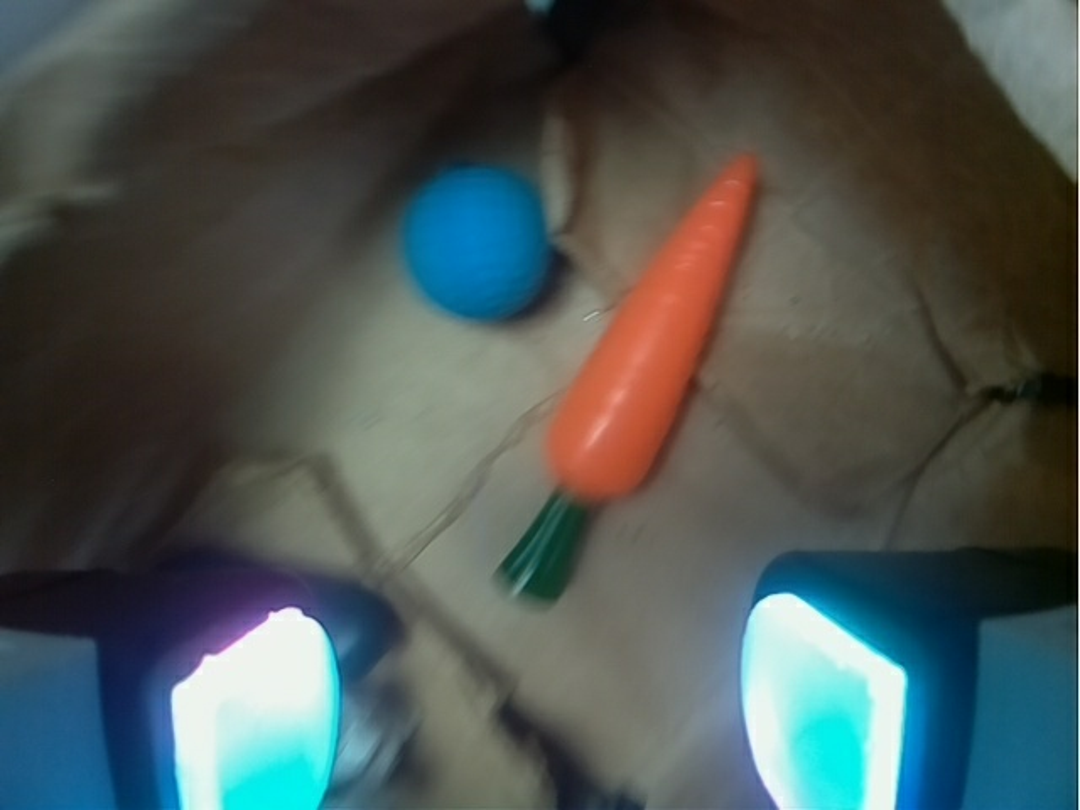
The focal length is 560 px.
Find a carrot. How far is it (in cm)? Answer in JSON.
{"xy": [652, 361], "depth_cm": 13.9}
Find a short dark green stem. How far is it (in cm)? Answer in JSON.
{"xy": [545, 549], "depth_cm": 15.0}
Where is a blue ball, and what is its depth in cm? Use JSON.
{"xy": [478, 242], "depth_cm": 12.8}
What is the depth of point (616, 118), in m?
0.149
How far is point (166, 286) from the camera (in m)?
0.134
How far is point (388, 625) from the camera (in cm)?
16.3
